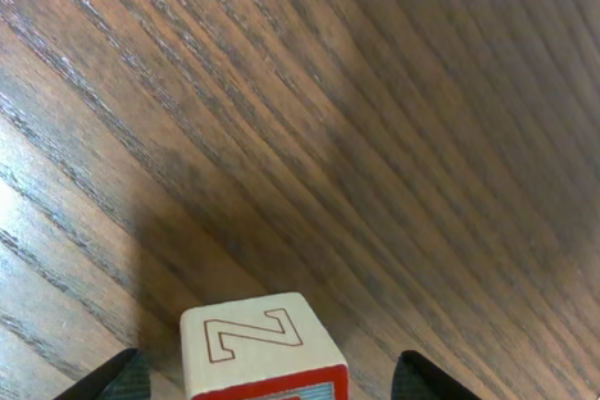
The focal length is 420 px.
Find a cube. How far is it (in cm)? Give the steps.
Location: (266, 364)
Edges: (185, 381), (346, 371)
Span in the image = √((346 − 185)² + (381 − 371)²) = 161 px
Real span ≈ 2.9 cm
Distance from the camera = focal length × real span ÷ span in the image = 420 × 2.9 ÷ 161 = 7.6 cm
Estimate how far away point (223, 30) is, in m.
0.084
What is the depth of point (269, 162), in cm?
9.4
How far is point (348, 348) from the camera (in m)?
0.115
